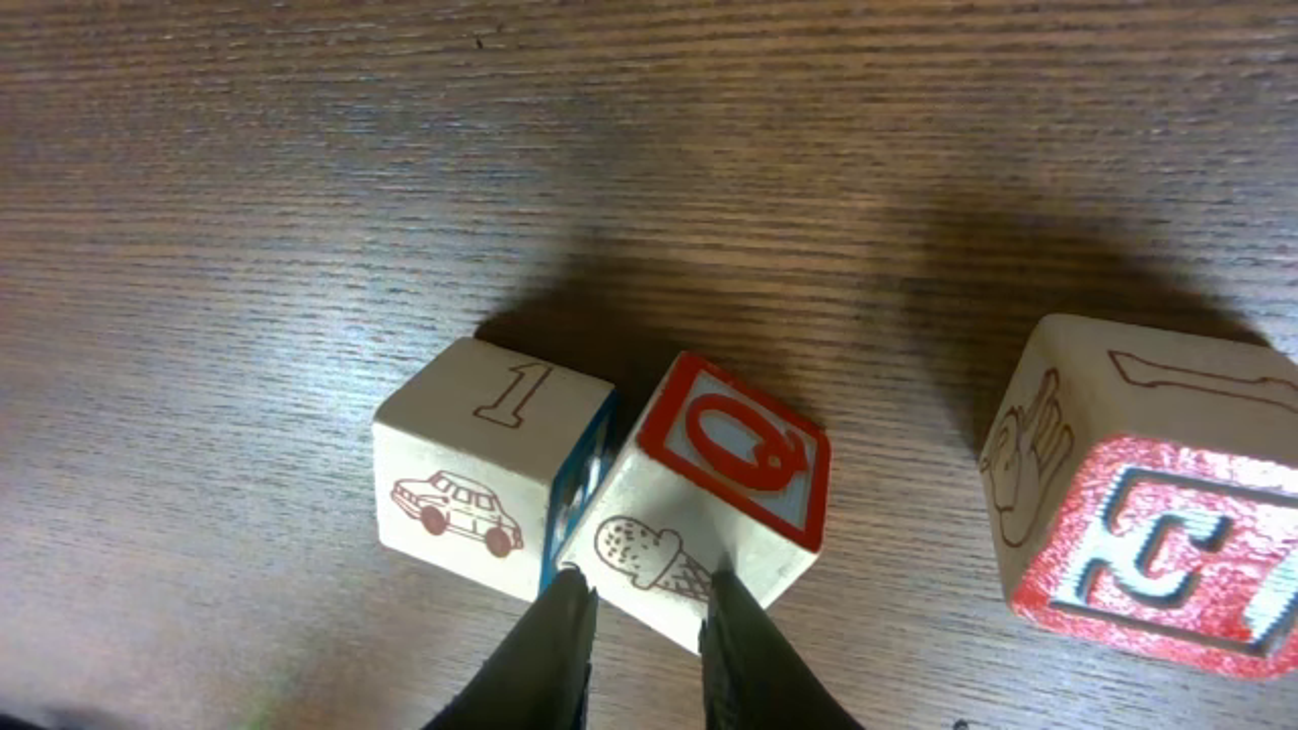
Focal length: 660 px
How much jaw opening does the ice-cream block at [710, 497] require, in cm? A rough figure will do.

I'd estimate 3 cm.

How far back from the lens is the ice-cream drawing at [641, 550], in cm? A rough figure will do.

Maybe 9 cm.

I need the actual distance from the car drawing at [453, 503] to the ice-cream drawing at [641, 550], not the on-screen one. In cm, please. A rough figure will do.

Roughly 3 cm in a straight line.

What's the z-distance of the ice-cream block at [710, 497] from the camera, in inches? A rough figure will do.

3 in, roughly.

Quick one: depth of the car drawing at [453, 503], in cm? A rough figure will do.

Roughly 10 cm from the viewpoint.

